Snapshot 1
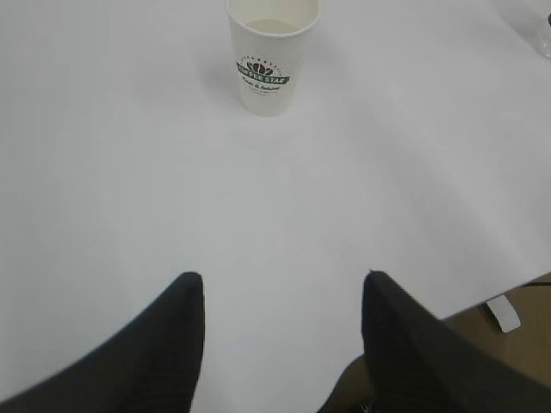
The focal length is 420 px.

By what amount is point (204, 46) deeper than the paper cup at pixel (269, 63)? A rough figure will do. 5 inches
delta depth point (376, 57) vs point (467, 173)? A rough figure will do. 4 inches
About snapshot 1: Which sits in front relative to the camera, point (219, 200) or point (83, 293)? point (83, 293)
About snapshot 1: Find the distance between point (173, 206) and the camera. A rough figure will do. 16 inches
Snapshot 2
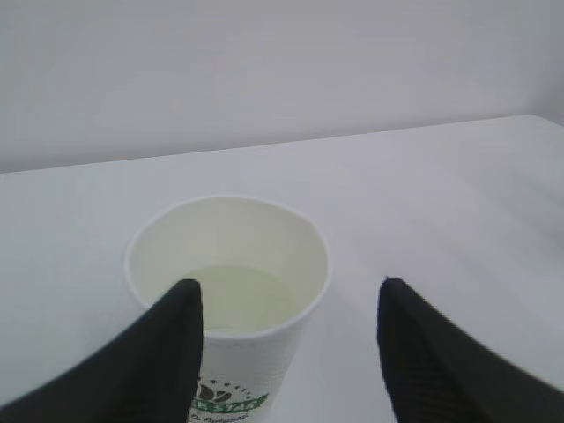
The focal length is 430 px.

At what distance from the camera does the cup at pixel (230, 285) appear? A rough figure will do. 9 inches
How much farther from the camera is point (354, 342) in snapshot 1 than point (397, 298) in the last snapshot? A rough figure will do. 10 inches
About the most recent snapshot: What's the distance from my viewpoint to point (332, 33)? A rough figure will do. 20 inches
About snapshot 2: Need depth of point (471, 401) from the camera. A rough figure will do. 3 inches
